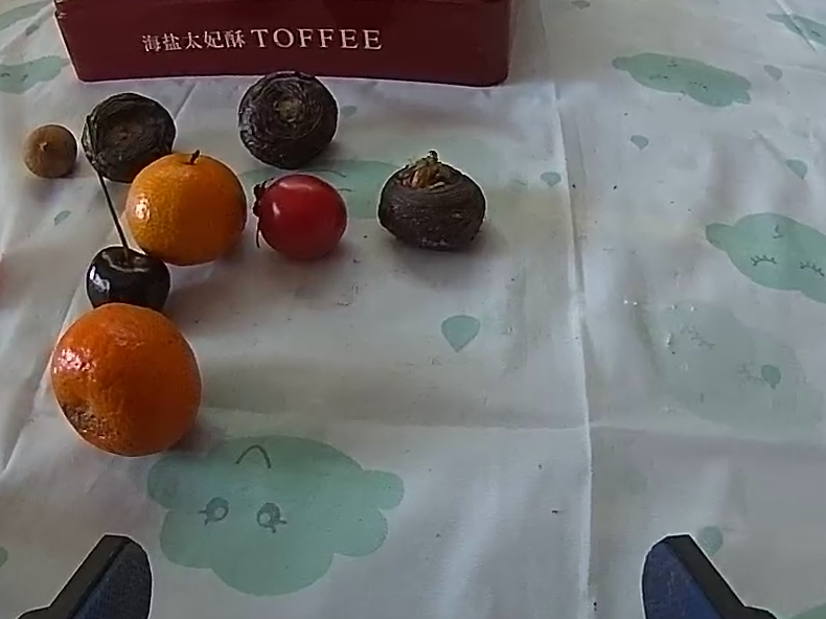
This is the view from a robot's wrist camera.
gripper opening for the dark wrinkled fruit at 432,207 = 34 mm.
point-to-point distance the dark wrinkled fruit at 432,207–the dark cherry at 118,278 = 100 mm.
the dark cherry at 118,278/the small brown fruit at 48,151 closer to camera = The dark cherry.
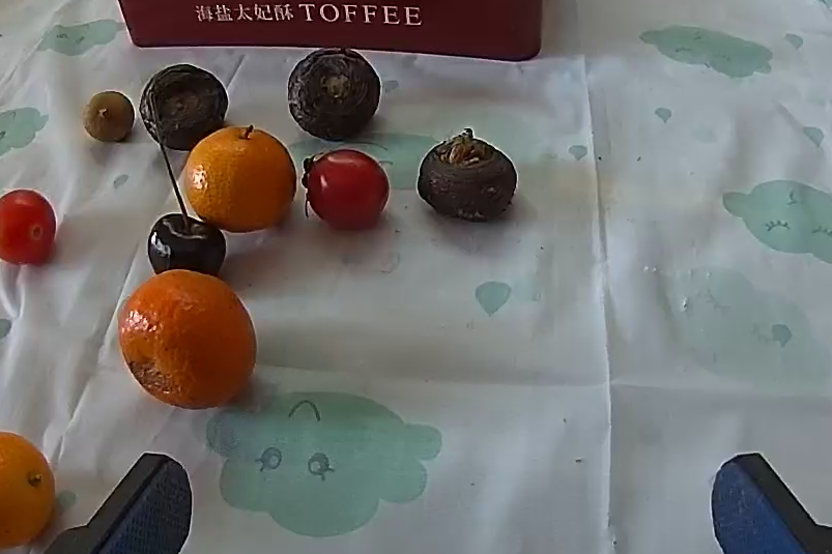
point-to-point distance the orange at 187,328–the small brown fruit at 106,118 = 150 mm.
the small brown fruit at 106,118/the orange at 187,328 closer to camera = The orange.
